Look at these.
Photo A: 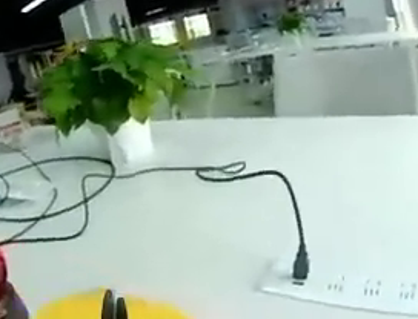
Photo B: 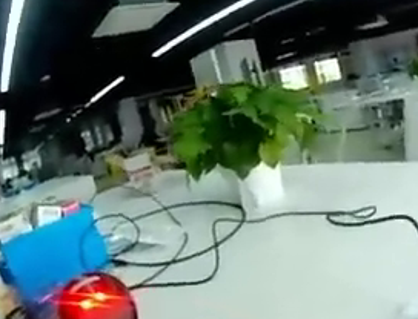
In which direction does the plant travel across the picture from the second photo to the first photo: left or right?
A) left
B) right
A

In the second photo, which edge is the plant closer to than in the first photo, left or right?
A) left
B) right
B

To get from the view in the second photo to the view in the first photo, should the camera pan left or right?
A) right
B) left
A

